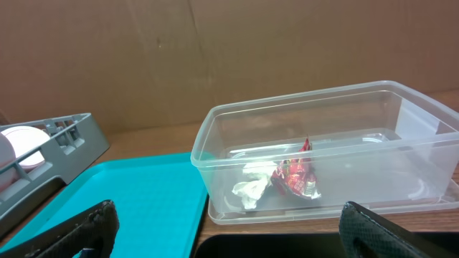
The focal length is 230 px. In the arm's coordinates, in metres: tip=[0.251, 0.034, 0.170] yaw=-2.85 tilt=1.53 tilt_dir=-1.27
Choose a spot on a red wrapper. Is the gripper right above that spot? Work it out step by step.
Red wrapper: at (294, 178)
Going straight down, the gripper lands: below the image
Gap right in the image ~ 0.057 m
Gap up in the image ~ 0.155 m
Image right, in the arm's axes = (cos(yaw), sin(yaw)) = (cos(-2.85), sin(-2.85)) = (-0.958, -0.287)
Image up, in the arm's axes = (-sin(yaw), cos(yaw)) = (0.287, -0.958)
Move = gap right * image right + gap up * image up = 0.057 * (-0.958, -0.287) + 0.155 * (0.287, -0.958) = (-0.010, -0.165) m
Goal = tip + move = (0.251, 0.034) + (-0.010, -0.165) = (0.241, -0.131) m
Length of the move = sqrt((-0.010)**2 + (-0.165)**2) = 0.165 m
Lined up (within 0.02 m)? 0.165 >= 0.02, so no
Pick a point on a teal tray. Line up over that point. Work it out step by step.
Teal tray: at (153, 186)
Going straight down, the gripper lands: below the image
Gap right in the image ~ -0.179 m
Gap up in the image ~ 0.264 m
Image right, in the arm's axes = (cos(yaw), sin(yaw)) = (cos(-2.85), sin(-2.85)) = (-0.958, -0.287)
Image up, in the arm's axes = (-sin(yaw), cos(yaw)) = (0.287, -0.958)
Move = gap right * image right + gap up * image up = -0.179 * (-0.958, -0.287) + 0.264 * (0.287, -0.958) = (0.247, -0.202) m
Goal = tip + move = (0.251, 0.034) + (0.247, -0.202) = (0.498, -0.168) m
Length of the move = sqrt(0.247**2 + (-0.202)**2) = 0.319 m
Lined up to begin with (within 0.02 m)? 0.319 >= 0.02, so no
